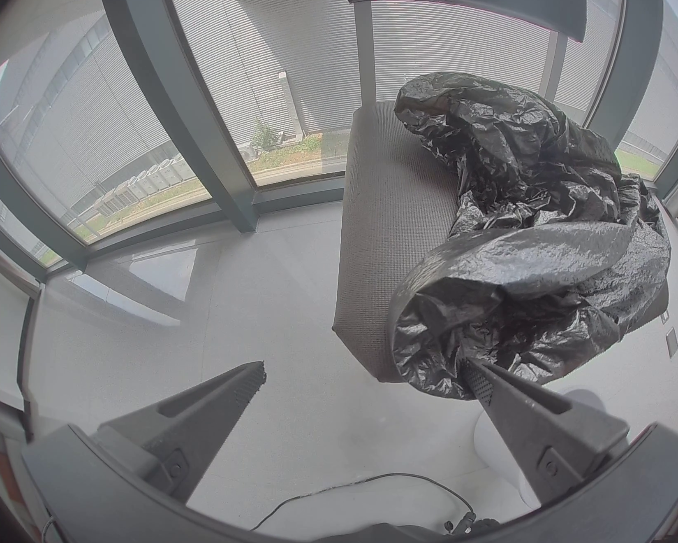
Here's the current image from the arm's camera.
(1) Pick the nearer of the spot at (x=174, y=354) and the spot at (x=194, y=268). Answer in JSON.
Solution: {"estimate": "spot at (x=174, y=354)"}
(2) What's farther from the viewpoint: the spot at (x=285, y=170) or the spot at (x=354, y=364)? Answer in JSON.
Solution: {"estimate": "spot at (x=285, y=170)"}
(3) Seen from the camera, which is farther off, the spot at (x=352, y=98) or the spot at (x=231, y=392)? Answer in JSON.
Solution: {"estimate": "spot at (x=352, y=98)"}
